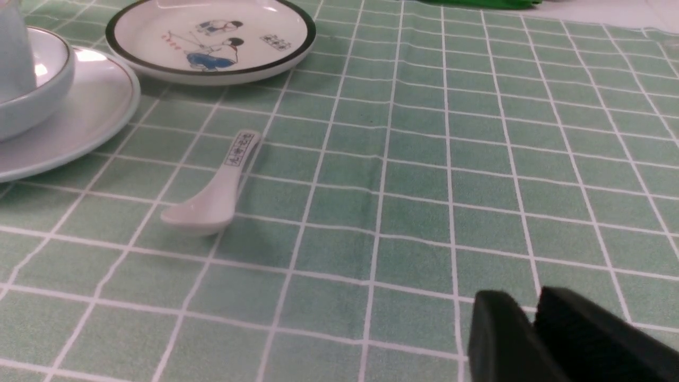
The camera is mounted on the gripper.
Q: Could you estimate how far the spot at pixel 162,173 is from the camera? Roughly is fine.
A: ~336 millimeters
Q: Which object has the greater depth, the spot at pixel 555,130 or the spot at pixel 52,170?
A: The spot at pixel 555,130
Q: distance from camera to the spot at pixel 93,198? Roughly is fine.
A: ~314 millimeters
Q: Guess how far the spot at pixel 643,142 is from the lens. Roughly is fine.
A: ~410 millimeters
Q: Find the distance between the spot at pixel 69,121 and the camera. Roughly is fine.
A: ~361 millimeters
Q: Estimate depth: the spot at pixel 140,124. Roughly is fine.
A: ~374 millimeters
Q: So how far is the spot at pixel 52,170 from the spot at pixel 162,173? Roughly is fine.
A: ~73 millimeters
